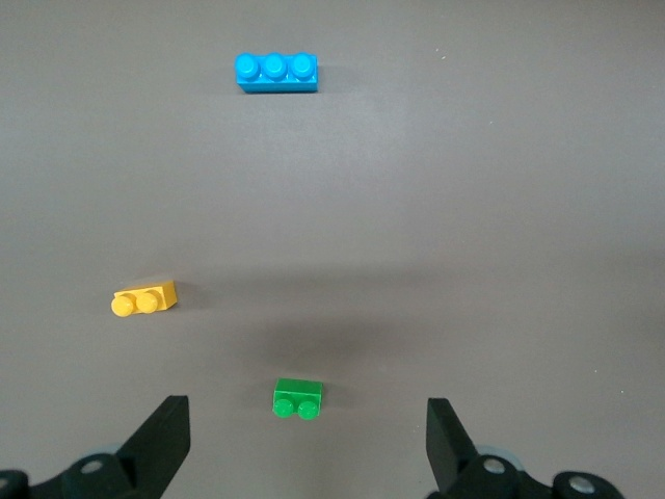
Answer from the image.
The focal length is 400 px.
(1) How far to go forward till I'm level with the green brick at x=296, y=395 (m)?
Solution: 0.355
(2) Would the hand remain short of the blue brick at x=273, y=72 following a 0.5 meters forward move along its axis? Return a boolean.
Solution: false
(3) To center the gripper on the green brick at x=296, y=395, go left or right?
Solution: left
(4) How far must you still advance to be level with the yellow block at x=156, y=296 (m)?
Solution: 0.337
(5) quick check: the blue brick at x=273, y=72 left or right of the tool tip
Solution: left
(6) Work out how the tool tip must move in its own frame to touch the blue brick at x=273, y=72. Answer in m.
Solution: 0.061 to the left / 0.243 up / 0.315 forward
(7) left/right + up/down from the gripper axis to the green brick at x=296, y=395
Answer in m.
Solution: 0.042 to the left / 0.157 down
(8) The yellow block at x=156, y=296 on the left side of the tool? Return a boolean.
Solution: true
